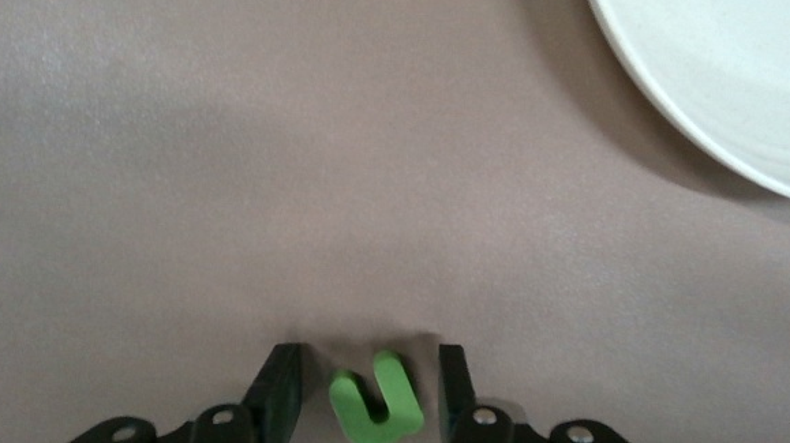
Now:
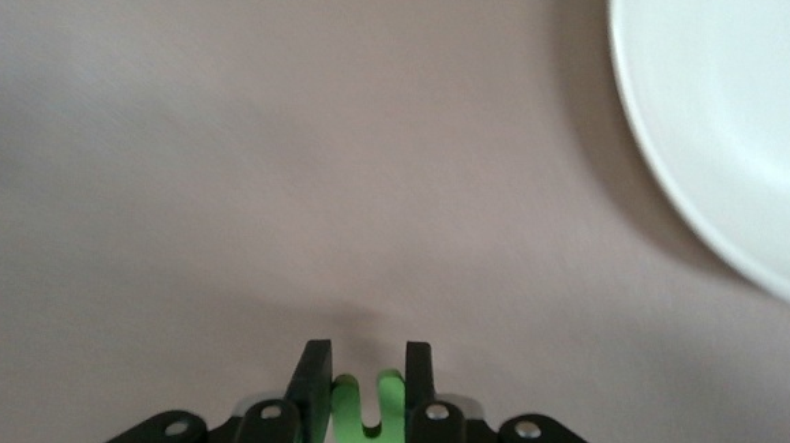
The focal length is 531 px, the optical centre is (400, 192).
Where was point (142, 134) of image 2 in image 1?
[14, 36]
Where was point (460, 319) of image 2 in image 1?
[404, 247]
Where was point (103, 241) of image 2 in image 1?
out of view
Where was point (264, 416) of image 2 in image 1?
on the gripper
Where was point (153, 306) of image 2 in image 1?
[35, 242]
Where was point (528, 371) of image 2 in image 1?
[485, 305]
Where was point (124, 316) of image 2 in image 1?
[0, 256]
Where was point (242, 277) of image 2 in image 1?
[143, 205]
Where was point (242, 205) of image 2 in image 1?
[140, 119]
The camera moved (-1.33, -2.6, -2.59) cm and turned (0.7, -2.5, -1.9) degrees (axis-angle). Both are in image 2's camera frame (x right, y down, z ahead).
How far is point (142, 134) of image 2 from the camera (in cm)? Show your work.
Match in image 1: (14, 36)
Lens distortion: small
Corrected for the turn = (14, 36) rotated by (-0.7, 2.5, 1.9) degrees = (55, 36)
Shift in y = 36 - 134 = -98 px
Pixels from centre = 36 - 192 = -156 px
Depth = (focal length * move down - pixels from centre * move ahead) / shift = (531 * (-2.6) - (-156) * (-2.59)) / (-98) = (-1380.6 - 404.04) / (-98) = -1784.64 / (-98) = 18.2 cm
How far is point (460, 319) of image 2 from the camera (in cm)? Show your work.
Match in image 1: (404, 247)
Lens distortion: small
Corrected for the turn = (404, 247) rotated by (-0.7, 2.5, 1.9) degrees = (425, 254)
Shift in y = 254 - 319 = -65 px
Pixels from centre = 254 - 192 = 62 px
Depth = (focal length * move down - pixels from centre * move ahead) / shift = (531 * (-2.6) - 62 * (-2.59)) / (-65) = (-1380.6 - (-160.58)) / (-65) = -1220.02 / (-65) = 18.8 cm
